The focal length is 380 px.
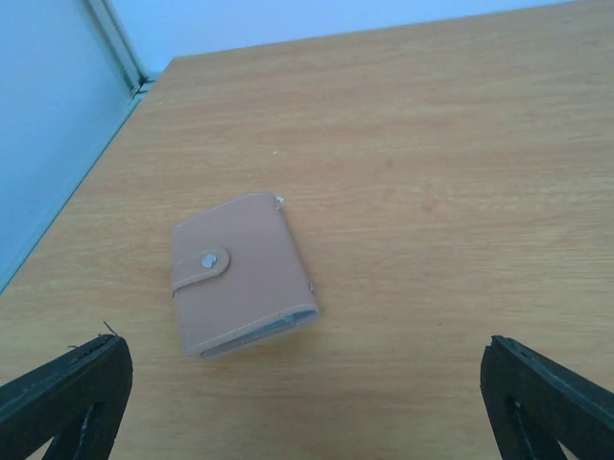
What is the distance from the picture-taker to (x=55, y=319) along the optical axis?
24.7 cm

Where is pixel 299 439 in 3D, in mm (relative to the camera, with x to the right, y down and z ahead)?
(-2, 99, 174)

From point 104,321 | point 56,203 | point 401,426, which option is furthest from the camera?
point 56,203

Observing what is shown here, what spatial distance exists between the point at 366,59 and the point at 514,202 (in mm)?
256

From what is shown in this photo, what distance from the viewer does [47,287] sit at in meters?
0.268

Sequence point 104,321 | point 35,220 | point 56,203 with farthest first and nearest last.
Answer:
1. point 56,203
2. point 35,220
3. point 104,321

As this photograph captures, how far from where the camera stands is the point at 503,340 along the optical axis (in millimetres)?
89

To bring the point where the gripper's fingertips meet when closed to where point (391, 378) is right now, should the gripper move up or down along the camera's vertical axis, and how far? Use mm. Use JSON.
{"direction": "down", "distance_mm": 41}

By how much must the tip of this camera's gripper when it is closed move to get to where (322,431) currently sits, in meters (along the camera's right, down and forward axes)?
(0.008, 0.062, 0.079)

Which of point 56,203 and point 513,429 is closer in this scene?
point 513,429

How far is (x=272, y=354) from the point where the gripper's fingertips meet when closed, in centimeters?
11.6

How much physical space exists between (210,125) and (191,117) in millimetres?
34

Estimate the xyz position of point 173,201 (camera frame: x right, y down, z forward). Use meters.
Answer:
(-0.108, -0.021, 0.310)

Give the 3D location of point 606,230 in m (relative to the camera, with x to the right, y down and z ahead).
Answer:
(0.180, 0.002, 0.221)

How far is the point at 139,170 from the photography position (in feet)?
1.151

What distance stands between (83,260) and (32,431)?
250 millimetres

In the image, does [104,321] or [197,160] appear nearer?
[104,321]

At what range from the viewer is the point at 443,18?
0.463 meters

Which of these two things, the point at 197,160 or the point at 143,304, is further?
the point at 197,160

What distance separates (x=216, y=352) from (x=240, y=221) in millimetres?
85

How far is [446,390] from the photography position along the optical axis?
17.8 cm

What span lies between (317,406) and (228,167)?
21.5 cm

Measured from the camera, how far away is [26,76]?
0.384 meters

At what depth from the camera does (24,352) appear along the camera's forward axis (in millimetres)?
233

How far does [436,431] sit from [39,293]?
270mm

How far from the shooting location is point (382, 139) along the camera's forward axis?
318 millimetres

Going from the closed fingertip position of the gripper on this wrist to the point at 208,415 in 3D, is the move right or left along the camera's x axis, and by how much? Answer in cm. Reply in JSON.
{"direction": "left", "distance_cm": 4.9}
